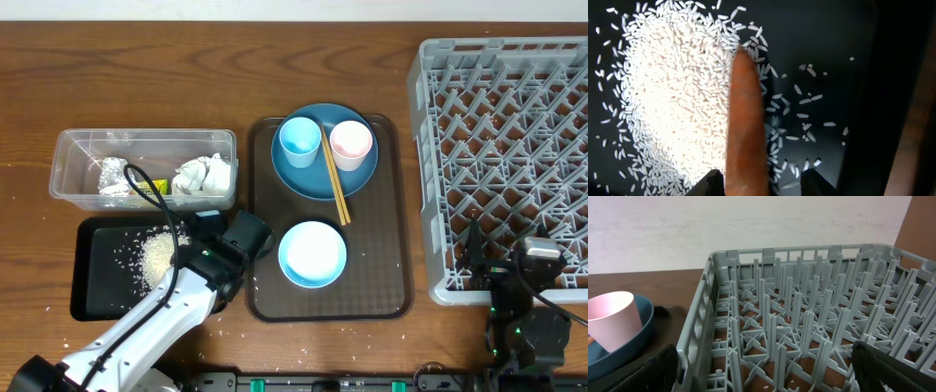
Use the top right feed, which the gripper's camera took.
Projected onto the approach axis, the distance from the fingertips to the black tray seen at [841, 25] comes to 51 mm.
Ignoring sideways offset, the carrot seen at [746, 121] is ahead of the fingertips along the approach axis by 29 mm.
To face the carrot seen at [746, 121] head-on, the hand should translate 6 mm left and 12 mm up.
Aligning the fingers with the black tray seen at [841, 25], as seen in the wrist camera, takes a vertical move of 57 mm up.
